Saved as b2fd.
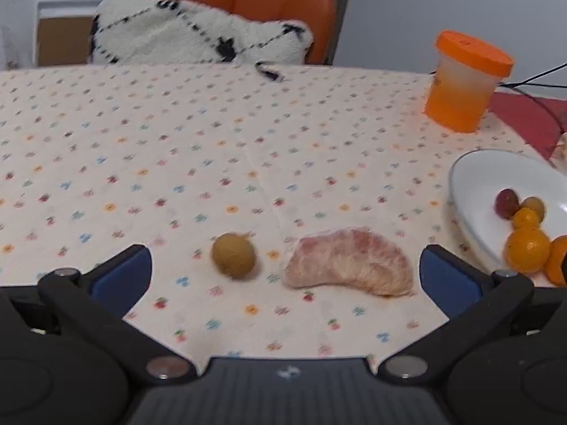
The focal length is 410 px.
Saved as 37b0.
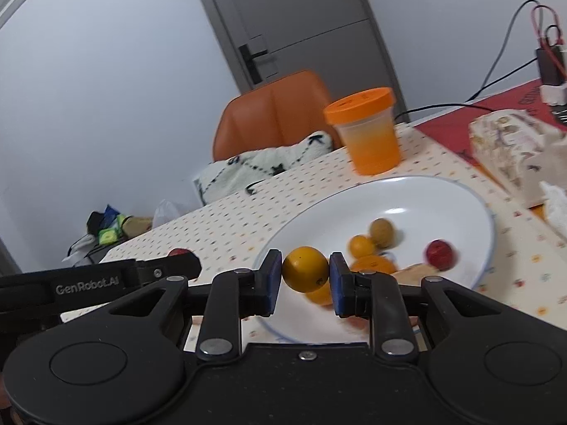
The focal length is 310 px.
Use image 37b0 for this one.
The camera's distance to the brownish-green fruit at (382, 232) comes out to 26.4 cm.
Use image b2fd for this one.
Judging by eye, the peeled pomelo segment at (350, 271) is 24.4 cm from the camera.
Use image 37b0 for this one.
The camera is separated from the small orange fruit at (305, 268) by 12.4 cm.
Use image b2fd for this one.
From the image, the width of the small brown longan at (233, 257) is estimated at 2.6 cm.
